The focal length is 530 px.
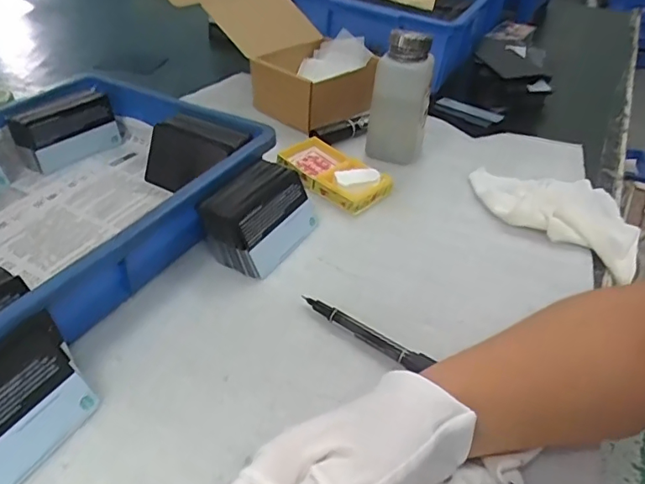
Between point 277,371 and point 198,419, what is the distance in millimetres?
59

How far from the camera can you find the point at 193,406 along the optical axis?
314 millimetres

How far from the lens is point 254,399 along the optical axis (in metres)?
0.327

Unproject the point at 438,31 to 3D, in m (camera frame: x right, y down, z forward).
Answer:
(0.135, -0.244, 0.611)

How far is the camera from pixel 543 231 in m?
0.458

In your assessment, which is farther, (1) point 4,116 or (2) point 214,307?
(1) point 4,116

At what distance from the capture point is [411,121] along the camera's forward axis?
53.0cm

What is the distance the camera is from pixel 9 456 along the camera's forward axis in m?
0.279

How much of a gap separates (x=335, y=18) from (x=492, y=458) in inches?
21.13

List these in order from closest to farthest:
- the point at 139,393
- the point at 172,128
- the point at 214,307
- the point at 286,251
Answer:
the point at 139,393 < the point at 214,307 < the point at 286,251 < the point at 172,128

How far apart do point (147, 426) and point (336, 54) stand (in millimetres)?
470

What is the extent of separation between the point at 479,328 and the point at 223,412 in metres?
0.195

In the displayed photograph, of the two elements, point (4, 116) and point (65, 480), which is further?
point (4, 116)

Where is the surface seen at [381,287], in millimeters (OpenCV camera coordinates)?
(47, 36, 419)

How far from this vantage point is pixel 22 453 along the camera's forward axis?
0.284 m

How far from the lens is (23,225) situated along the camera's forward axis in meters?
0.440

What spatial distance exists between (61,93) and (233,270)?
0.272 meters

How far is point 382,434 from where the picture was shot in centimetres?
22.5

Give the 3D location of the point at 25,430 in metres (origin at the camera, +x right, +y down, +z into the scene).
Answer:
(-0.162, 0.103, 0.287)

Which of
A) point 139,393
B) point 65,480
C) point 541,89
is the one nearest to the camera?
point 65,480

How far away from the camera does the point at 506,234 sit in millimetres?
463

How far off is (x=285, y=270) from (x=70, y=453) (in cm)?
19.2

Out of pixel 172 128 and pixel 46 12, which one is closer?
pixel 172 128
